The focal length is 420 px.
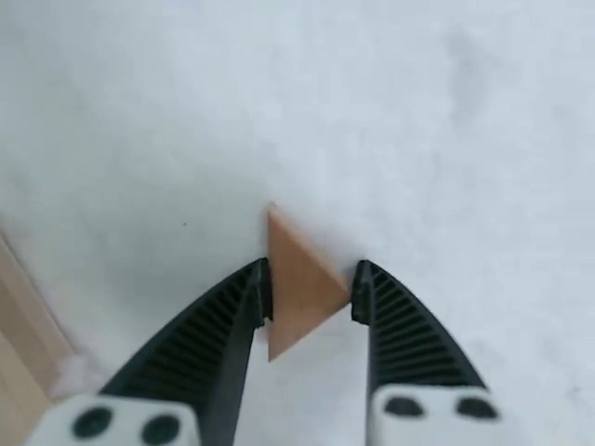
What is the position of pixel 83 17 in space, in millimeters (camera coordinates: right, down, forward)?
(-54, -49, 101)

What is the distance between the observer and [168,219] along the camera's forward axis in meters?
0.12

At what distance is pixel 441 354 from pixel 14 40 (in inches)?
4.96

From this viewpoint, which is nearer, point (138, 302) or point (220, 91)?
point (220, 91)

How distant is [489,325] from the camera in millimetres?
127

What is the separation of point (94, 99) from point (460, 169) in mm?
97

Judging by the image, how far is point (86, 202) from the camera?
11.9cm

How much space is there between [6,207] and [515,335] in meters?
0.15

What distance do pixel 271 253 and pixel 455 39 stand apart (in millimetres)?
73

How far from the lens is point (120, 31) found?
10.2 centimetres

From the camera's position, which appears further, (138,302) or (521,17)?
(138,302)

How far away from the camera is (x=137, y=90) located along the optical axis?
10.8 centimetres

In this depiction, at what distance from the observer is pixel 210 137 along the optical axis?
4.41 inches

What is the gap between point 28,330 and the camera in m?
0.13

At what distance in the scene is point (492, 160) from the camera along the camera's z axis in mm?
110

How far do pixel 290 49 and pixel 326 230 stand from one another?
0.160ft

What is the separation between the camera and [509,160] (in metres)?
0.11

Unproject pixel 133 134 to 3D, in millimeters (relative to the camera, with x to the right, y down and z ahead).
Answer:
(-47, -24, 112)

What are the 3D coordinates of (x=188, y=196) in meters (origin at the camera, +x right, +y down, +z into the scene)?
(-0.034, -0.008, 0.118)

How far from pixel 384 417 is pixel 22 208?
0.363 feet
